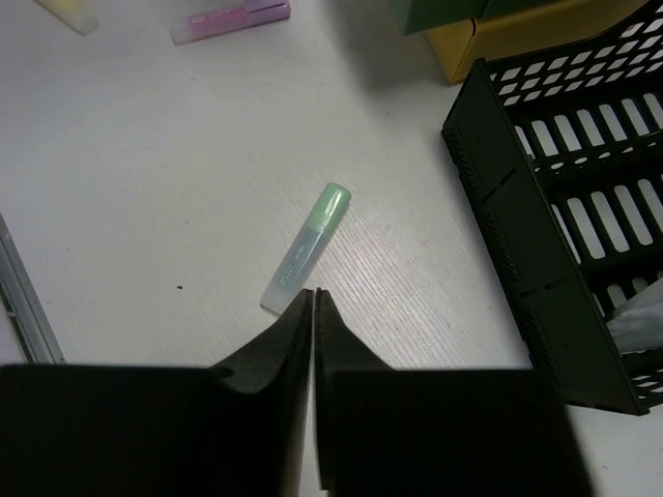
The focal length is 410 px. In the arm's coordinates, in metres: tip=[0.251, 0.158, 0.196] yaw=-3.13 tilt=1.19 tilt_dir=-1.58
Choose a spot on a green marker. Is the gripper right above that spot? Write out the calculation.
Green marker: pixel (325, 216)
Going straight down, the gripper lands at: (315, 344)
Gap right in the picture ≈ 0.007 m
Gap up in the picture ≈ 0.102 m
Picture right, in the arm's axes = (cos(yaw), sin(yaw)) = (cos(-3.13), sin(-3.13)) = (-1.000, -0.012)
Picture up, in the arm's axes = (-sin(yaw), cos(yaw)) = (0.012, -1.000)
Move = gap right * picture right + gap up * picture up = 0.007 * (-1.000, -0.012) + 0.102 * (0.012, -1.000) = (-0.006, -0.102) m
Goal = tip + move = (0.251, 0.158) + (-0.006, -0.102) = (0.245, 0.056) m
Distance to move = sqrt((-0.006)^2 + (-0.102)^2) = 0.102 m
Lined up (within 0.02 m)? 0.102 >= 0.02, so no
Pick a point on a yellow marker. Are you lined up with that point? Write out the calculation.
Yellow marker: pixel (84, 20)
Going straight down, the gripper lands at: (315, 344)
Gap right in the picture ≈ -0.234 m
Gap up in the picture ≈ 0.311 m
Picture right, in the arm's axes = (cos(yaw), sin(yaw)) = (cos(-3.13), sin(-3.13)) = (-1.000, -0.012)
Picture up, in the arm's axes = (-sin(yaw), cos(yaw)) = (0.012, -1.000)
Move = gap right * picture right + gap up * picture up = -0.234 * (-1.000, -0.012) + 0.311 * (0.012, -1.000) = (0.238, -0.308) m
Goal = tip + move = (0.251, 0.158) + (0.238, -0.308) = (0.489, -0.150) m
Distance to move = sqrt(0.238^2 + (-0.308)^2) = 0.389 m
Lined up (within 0.02 m)? 0.389 >= 0.02, so no
